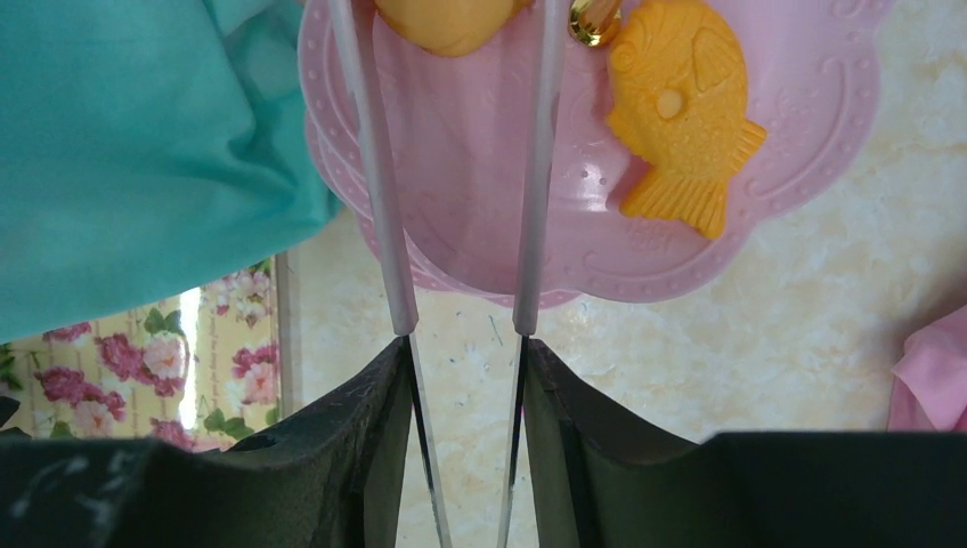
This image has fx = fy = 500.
### closer to the fingertips — the yellow snack seen at (448, 25) or the teal garment seen at (162, 187)?
yellow snack

### Tell me if the fish-shaped orange snack seen at (676, 62) is on the left or right side of the fingertips as seen in the image.
right

### What depth direction, closer to the camera or farther from it, takes the teal garment seen at (162, 187) to the fish-shaped orange snack seen at (676, 62)?
closer

